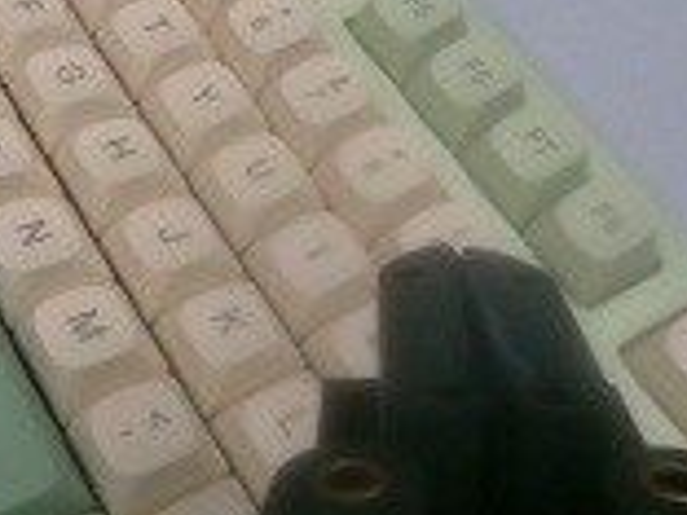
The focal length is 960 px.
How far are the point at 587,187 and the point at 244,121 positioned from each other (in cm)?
6.1

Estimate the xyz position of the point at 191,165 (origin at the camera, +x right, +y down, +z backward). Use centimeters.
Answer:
(-2.6, -1.6, -16.8)

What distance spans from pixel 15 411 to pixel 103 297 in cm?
2.2

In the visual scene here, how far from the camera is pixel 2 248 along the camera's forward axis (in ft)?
0.485

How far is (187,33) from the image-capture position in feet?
0.587

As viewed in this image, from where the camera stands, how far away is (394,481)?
7.1cm

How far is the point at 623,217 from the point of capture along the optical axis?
16.3 centimetres

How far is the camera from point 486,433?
0.078 meters

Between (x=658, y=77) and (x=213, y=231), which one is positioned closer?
(x=213, y=231)

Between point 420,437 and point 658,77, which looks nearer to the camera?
point 420,437

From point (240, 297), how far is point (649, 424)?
6.8cm

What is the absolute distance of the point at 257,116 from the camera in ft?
0.563

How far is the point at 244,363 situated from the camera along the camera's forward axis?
144mm

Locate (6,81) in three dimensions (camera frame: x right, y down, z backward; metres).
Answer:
(-0.060, -0.031, -0.174)

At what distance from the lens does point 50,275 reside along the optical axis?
14.7cm

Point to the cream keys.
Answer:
(112, 173)

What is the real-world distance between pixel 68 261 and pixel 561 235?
8.1 cm

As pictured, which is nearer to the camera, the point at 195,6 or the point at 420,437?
the point at 420,437
